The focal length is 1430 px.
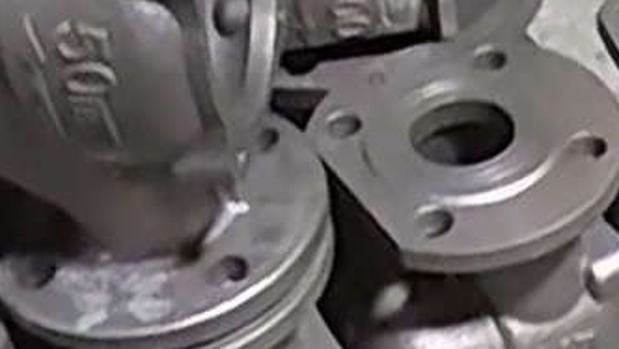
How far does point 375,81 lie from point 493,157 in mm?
88

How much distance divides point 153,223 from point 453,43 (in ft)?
0.70

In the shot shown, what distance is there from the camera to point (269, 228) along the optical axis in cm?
64.2

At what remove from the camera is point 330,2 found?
29.29 inches

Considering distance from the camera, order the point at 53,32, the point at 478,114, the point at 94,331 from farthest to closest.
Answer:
1. the point at 478,114
2. the point at 94,331
3. the point at 53,32

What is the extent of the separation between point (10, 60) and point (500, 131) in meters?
0.27

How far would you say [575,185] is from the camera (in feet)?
2.22

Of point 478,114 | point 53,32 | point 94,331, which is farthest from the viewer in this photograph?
point 478,114

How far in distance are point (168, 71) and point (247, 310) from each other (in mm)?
138

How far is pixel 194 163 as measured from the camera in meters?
0.57

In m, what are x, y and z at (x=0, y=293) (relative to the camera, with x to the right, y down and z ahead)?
(-0.137, 0.053, 0.644)

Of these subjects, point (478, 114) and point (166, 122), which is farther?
point (478, 114)

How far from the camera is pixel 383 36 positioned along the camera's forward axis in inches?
29.80

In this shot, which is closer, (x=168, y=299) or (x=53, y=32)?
(x=53, y=32)

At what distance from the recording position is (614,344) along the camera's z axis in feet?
2.51

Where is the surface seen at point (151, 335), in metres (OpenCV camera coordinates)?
(-0.067, 0.069, 0.617)

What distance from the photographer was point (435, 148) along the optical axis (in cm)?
71.7

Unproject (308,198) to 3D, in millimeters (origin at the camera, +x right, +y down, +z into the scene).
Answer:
(0, 11, 638)

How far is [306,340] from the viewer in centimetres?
69.4

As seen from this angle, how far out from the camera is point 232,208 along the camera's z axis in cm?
65.0

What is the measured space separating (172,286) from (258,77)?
100 millimetres

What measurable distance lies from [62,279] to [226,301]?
0.08m

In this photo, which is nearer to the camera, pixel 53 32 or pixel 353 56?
pixel 53 32
